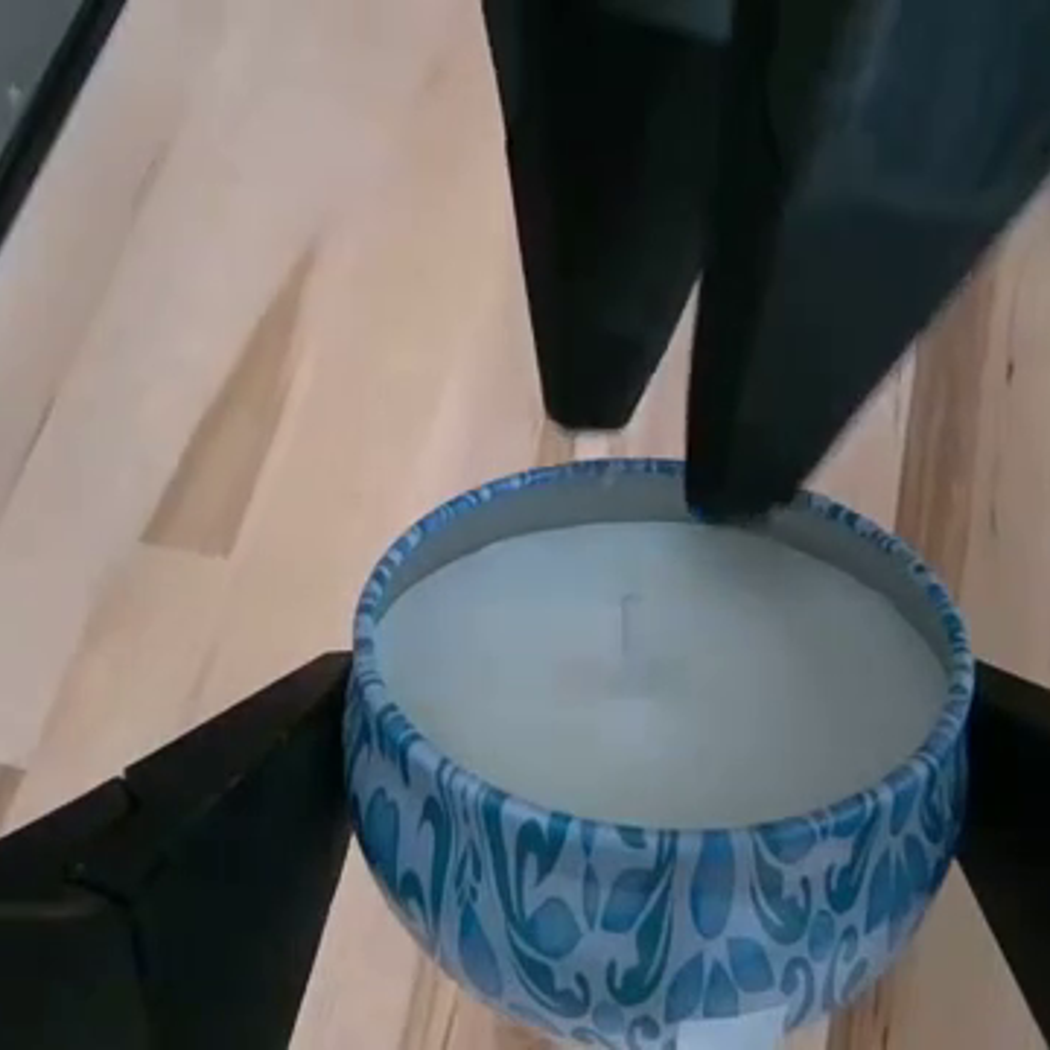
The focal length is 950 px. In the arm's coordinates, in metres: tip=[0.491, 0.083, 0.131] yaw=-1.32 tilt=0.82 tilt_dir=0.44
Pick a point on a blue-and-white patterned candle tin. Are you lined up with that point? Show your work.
Blue-and-white patterned candle tin: pixel (663, 858)
Spot straight below the gripper: (661, 686)
Error right in the image ~ 0.003 m
Error up in the image ~ -0.022 m
Image right, in the arm's axes = (cos(yaw), sin(yaw)) = (cos(-1.32), sin(-1.32)) = (0.248, -0.969)
Image up, in the arm's axes = (-sin(yaw), cos(yaw)) = (0.969, 0.248)
Move = error right * image right + error up * image up = 0.003 * (0.248, -0.969) + (-0.022) * (0.969, 0.248) = (-0.021, -0.008) m
Target = tip + move = (0.491, 0.083) + (-0.021, -0.008) = (0.470, 0.075) m
Length of the move = sqrt((-0.021)**2 + (-0.008)**2) = 0.022 m
Lined up (within 0.02 m)? 0.022 >= 0.02, so no
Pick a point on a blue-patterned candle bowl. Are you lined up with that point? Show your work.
Blue-patterned candle bowl: pixel (625, 931)
Spot straight below the gripper: (661, 686)
Error right in the image ~ -0.001 m
Error up in the image ~ -0.028 m
Image right, in the arm's axes = (cos(yaw), sin(yaw)) = (cos(-1.32), sin(-1.32)) = (0.248, -0.969)
Image up, in the arm's axes = (-sin(yaw), cos(yaw)) = (0.969, 0.248)
Move = error right * image right + error up * image up = -0.001 * (0.248, -0.969) + (-0.028) * (0.969, 0.248) = (-0.027, -0.006) m
Target = tip + move = (0.491, 0.083) + (-0.027, -0.006) = (0.464, 0.077) m
Length of the move = sqrt((-0.027)**2 + (-0.006)**2) = 0.028 m
Lined up (within 0.02 m)? 0.028 >= 0.02, so no
